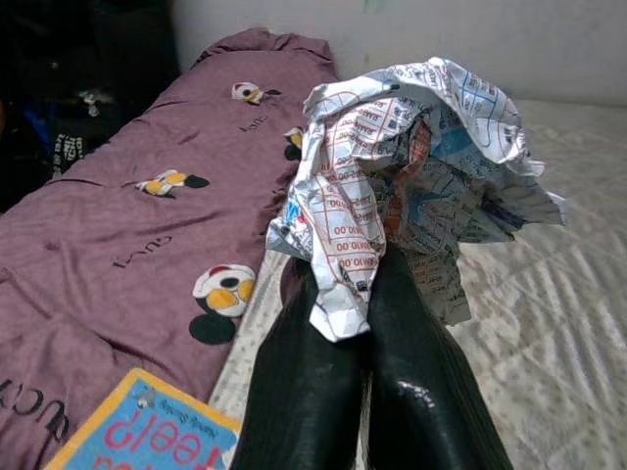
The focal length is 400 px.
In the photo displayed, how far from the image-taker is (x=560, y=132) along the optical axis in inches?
40.81

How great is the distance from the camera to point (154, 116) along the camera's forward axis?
40.25 inches

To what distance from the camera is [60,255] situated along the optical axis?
1.968ft

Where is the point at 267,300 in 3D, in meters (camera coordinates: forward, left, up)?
(0.568, 0.064, -0.096)

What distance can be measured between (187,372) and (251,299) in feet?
0.47

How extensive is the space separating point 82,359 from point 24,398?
0.06 metres

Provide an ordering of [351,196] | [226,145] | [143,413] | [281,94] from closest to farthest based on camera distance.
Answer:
[351,196] → [143,413] → [226,145] → [281,94]

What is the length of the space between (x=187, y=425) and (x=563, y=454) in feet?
1.24

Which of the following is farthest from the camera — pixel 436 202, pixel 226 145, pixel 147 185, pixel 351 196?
pixel 226 145

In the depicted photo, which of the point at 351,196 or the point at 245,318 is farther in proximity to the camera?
the point at 245,318

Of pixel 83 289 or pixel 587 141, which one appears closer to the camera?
pixel 83 289

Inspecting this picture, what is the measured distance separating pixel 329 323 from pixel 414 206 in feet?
0.21

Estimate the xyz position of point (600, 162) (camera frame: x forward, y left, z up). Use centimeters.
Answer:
(90.9, -65.6, 16.1)

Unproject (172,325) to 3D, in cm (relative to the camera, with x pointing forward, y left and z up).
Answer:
(49.6, 17.4, -11.6)

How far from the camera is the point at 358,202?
83mm

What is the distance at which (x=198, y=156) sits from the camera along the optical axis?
867 mm

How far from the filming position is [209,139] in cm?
92.6

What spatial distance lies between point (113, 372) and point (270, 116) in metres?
0.76

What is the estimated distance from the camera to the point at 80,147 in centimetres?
119.2

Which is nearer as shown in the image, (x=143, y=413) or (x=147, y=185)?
(x=143, y=413)

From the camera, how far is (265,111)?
105.7 centimetres

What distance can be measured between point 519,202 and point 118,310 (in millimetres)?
521

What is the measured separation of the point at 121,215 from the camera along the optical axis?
0.68 m
